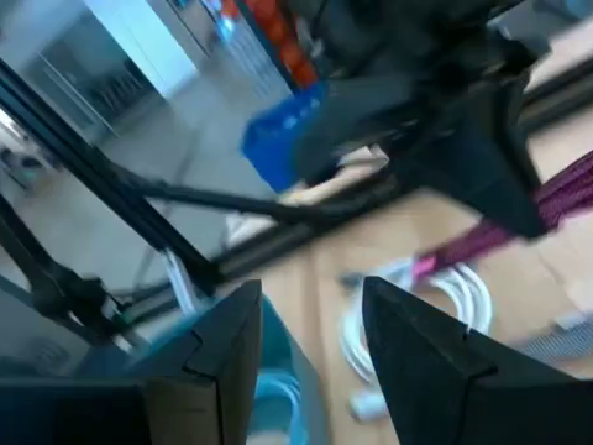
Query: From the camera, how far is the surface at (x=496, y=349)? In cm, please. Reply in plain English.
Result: The z-distance from the camera to the surface at (x=496, y=349) is 6.8 cm.
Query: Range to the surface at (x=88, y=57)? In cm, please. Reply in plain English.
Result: Looking through the camera, the surface at (x=88, y=57) is about 443.7 cm away.
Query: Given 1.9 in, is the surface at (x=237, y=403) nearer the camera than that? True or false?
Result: false
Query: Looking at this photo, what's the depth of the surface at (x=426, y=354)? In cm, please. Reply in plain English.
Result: The distance from the camera to the surface at (x=426, y=354) is 7.1 cm.
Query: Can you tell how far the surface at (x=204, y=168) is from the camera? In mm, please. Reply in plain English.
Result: Measured from the camera, the surface at (x=204, y=168) is 3337 mm away.
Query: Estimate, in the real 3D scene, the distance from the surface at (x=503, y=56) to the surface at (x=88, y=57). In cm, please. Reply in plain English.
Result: The distance separating the surface at (x=503, y=56) and the surface at (x=88, y=57) is roughly 522.5 cm.
